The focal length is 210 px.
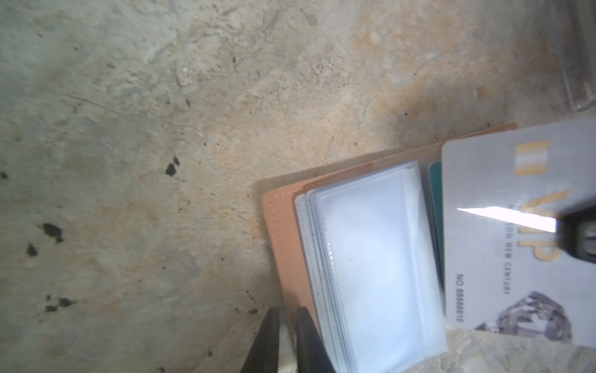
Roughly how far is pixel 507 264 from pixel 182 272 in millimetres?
142

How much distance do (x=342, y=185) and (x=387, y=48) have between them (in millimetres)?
70

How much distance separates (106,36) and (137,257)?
0.08m

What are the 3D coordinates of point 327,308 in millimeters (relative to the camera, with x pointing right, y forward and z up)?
(18, 98, -49)

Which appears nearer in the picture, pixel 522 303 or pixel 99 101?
pixel 99 101

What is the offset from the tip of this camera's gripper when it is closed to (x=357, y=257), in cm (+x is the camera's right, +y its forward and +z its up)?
(3.2, 0.4, 2.3)

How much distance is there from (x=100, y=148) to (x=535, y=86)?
0.773ft

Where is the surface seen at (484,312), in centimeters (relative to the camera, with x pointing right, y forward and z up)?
(9.5, 10.1, -5.3)

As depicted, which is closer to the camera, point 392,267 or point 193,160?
point 193,160

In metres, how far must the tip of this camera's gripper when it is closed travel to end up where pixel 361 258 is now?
0.04

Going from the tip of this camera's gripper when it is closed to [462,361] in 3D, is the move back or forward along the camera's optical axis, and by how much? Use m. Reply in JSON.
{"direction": "forward", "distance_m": 0.035}

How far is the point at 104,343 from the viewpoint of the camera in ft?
0.26

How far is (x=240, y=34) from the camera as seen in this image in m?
0.09

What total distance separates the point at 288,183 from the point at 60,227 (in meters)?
0.09

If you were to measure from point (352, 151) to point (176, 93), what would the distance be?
0.08 meters

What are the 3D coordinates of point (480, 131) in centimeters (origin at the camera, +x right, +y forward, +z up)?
(11.0, 11.9, 3.5)

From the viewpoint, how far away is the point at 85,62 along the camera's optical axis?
73 mm

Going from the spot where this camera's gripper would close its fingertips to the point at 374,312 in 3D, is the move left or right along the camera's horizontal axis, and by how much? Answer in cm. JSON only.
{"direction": "right", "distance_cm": 4.2}

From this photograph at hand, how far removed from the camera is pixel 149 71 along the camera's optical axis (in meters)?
0.08

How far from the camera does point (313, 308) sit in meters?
0.10

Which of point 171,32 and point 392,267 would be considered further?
point 392,267

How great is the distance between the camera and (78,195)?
0.244ft

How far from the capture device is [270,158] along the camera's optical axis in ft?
0.30

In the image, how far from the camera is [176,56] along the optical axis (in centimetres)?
8.0

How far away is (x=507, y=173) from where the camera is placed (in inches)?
3.47
